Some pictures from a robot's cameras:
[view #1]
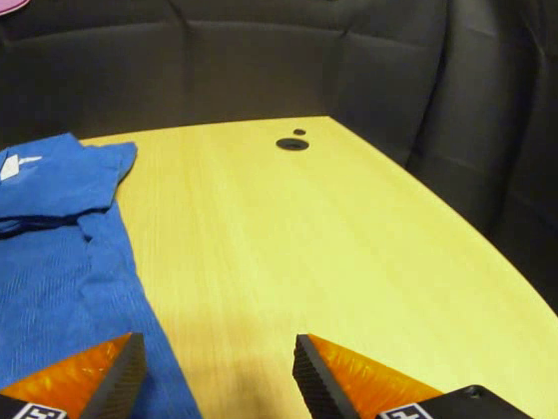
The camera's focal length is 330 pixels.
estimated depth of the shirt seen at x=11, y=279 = 0.206 m
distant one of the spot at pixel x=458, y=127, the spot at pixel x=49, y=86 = the spot at pixel x=458, y=127
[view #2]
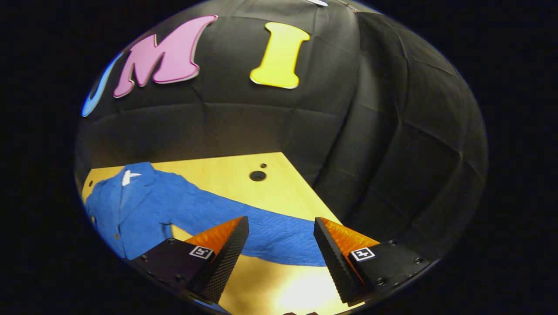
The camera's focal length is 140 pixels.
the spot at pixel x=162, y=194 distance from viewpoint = 0.214 m
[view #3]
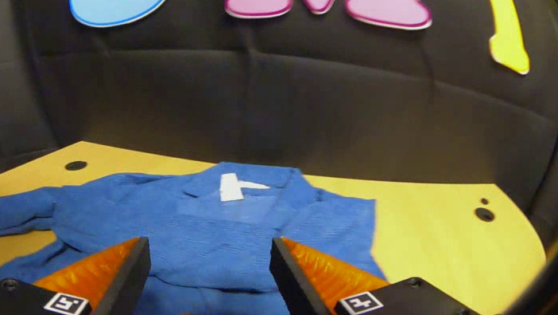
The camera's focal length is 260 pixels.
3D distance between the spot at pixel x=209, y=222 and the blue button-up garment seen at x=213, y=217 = 0.016 m
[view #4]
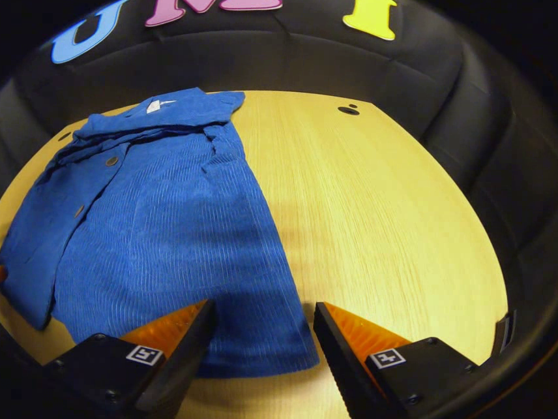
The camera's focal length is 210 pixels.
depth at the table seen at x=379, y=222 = 0.204 m
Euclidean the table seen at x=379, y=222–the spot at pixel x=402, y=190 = 0.083 m
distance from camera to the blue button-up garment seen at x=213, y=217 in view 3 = 0.327 m
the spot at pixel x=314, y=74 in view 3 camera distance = 0.409 m
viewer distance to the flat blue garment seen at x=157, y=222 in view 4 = 0.174 m
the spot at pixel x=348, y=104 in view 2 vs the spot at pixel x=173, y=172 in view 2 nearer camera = the spot at pixel x=173, y=172 in view 2
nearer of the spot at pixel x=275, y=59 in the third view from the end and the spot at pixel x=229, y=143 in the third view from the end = the spot at pixel x=275, y=59 in the third view from the end
